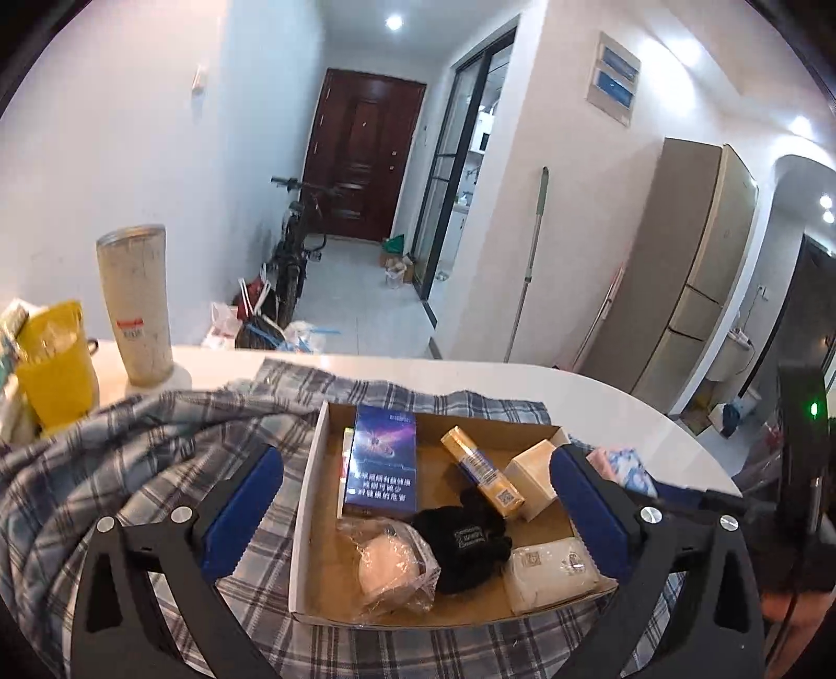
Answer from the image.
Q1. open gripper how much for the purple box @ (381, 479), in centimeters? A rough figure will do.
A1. Approx. 5 cm

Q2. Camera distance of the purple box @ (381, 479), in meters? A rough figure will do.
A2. Approx. 0.21 m

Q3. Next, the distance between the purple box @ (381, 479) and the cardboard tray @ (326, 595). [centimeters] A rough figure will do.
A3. Approx. 9 cm

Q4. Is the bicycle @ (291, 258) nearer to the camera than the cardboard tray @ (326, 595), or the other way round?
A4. The cardboard tray

